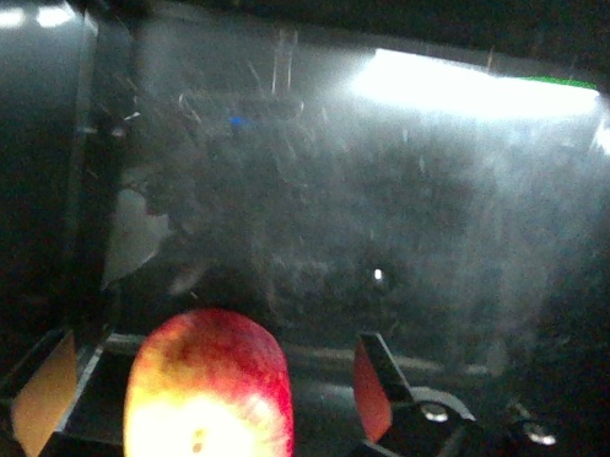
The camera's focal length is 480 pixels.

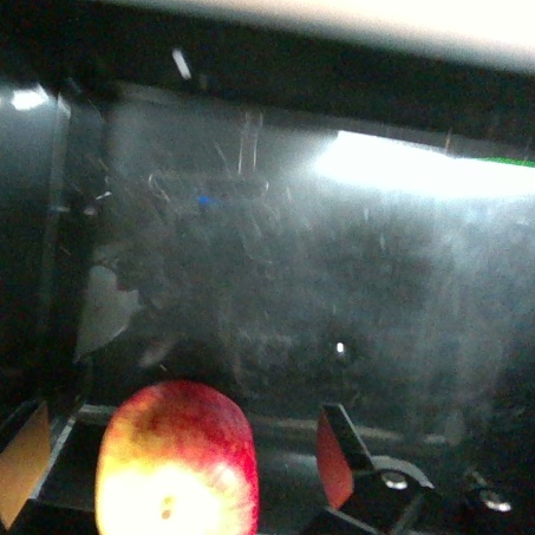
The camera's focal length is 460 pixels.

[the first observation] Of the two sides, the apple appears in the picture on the left.
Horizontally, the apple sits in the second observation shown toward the left.
